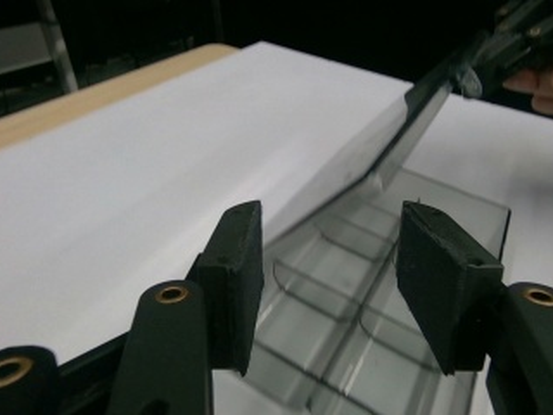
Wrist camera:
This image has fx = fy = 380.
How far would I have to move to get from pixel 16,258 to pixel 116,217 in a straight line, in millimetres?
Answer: 68 millimetres or so.
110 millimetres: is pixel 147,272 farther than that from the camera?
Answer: Yes
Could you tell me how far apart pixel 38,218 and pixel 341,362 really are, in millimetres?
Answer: ~241 millimetres
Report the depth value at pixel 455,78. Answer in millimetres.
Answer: I'd estimate 217 millimetres.
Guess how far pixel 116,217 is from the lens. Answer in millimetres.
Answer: About 296 millimetres from the camera.
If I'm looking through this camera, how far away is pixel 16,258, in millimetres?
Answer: It's 260 millimetres away.
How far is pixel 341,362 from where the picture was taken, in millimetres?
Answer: About 213 millimetres.
